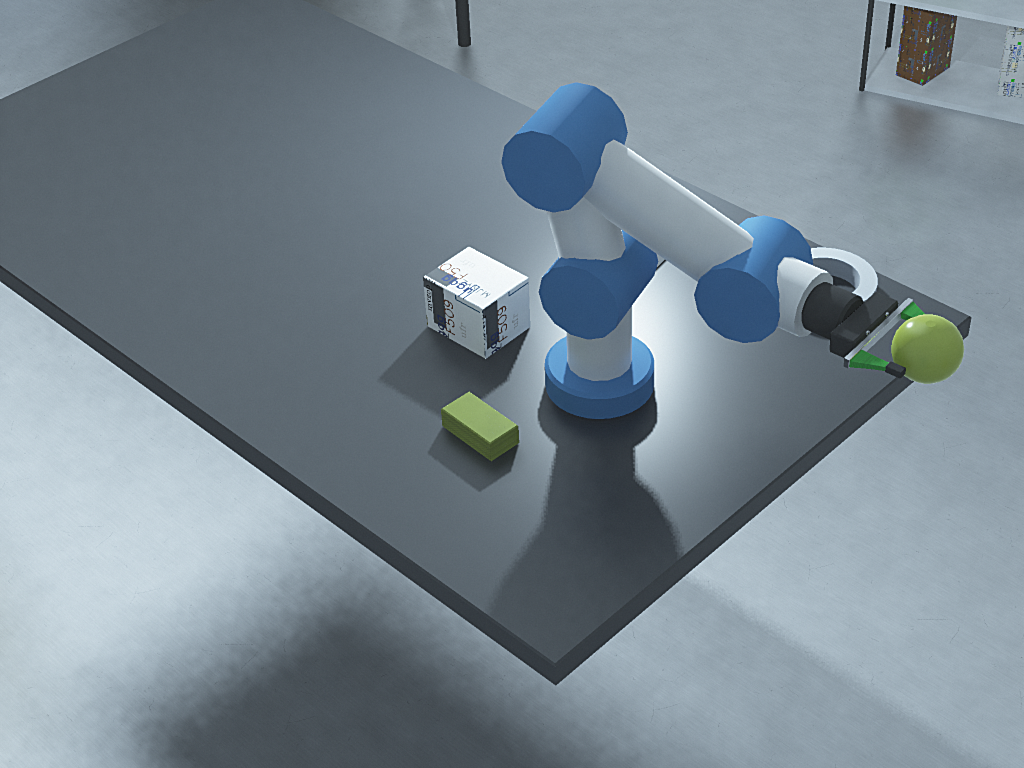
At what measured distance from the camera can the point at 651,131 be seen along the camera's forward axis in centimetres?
329.3

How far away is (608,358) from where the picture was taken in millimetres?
1720

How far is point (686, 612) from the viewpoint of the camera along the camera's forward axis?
234.2cm

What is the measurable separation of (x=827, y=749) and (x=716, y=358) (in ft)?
2.070

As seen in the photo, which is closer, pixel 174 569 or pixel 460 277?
pixel 460 277

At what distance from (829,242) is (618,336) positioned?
1378 mm

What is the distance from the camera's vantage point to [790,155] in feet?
10.529

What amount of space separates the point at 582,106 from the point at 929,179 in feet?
5.582

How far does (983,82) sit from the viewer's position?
11.024ft

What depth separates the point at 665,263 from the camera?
1.948 meters

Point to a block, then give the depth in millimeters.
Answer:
(480, 426), 1706 millimeters

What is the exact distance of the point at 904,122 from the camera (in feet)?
10.769

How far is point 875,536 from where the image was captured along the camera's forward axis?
2.438m

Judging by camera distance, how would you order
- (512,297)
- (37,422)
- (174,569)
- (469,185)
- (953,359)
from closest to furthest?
1. (953,359)
2. (512,297)
3. (469,185)
4. (174,569)
5. (37,422)

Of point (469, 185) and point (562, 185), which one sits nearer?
point (562, 185)

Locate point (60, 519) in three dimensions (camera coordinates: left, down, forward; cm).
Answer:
(68.1, 20.4, 253.1)

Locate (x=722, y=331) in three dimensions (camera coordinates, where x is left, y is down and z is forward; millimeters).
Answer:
(-208, -52, 1657)

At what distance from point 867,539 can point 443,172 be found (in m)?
0.842
